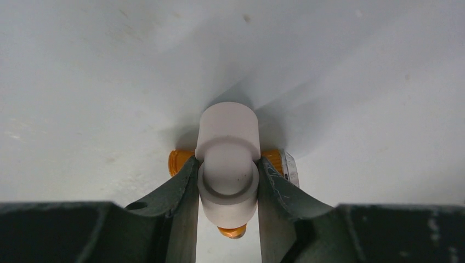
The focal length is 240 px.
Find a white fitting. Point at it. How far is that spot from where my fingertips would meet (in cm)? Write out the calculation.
Where the fingertips would meet: at (230, 160), depth ≈ 14.9 cm
White fitting: at (228, 142), depth ≈ 12.4 cm
Ahead = object depth − fingertip depth = 12.4 − 14.9 = -2.5 cm
Right of the fingertips ≈ -0.1 cm
Down from the fingertips ≈ -1.2 cm
Total distance = √(ahead² + right² + down²) = √((-2.5)² + (-0.1)² + (-1.2)²) = 2.8 cm
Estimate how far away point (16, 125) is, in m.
0.14
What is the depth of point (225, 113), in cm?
13.3
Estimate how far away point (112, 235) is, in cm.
4.1
